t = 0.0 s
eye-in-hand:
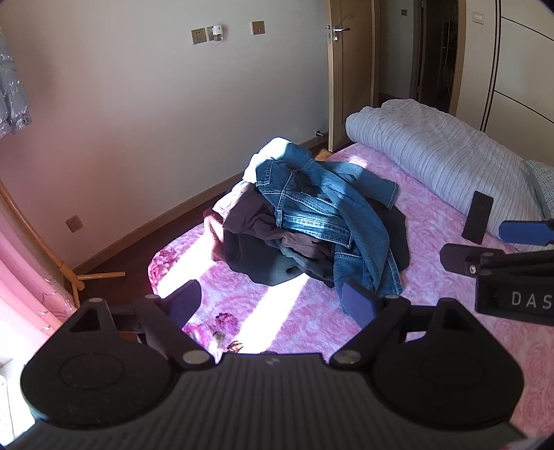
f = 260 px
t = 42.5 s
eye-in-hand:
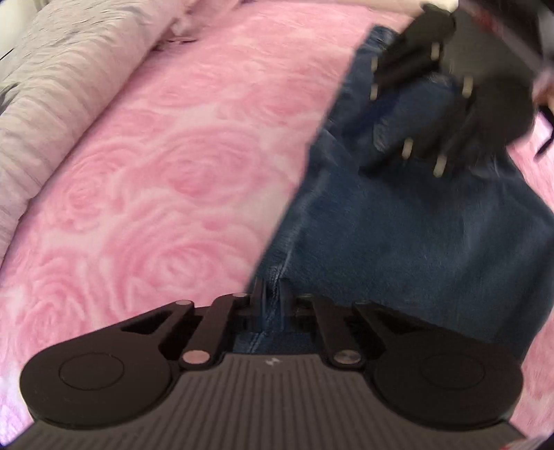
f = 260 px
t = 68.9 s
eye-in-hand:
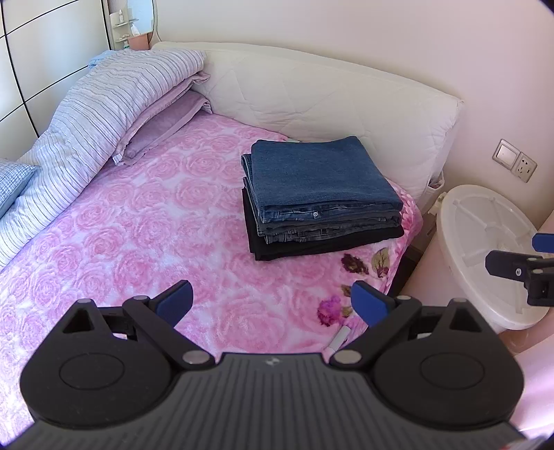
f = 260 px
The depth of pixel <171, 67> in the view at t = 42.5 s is 0.339 m.
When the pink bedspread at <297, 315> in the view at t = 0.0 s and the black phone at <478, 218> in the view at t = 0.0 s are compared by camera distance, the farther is the black phone.
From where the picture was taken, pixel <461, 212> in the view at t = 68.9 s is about 0.579 m away.
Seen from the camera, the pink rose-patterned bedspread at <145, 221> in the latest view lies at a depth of 0.568 m.
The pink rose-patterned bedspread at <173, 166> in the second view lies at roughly 0.218 m from the camera.
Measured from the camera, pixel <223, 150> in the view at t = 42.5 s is 0.223 m away.
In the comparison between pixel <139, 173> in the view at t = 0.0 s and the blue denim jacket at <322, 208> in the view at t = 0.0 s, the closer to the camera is the blue denim jacket at <322, 208> in the view at t = 0.0 s.
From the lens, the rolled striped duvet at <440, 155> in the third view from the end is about 0.739 m away.
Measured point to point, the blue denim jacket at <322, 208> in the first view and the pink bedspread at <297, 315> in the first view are 0.255 m apart.
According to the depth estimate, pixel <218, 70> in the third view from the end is 1.336 m from the camera.
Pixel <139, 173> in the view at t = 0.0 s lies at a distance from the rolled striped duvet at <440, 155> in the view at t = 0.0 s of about 1.491 m.
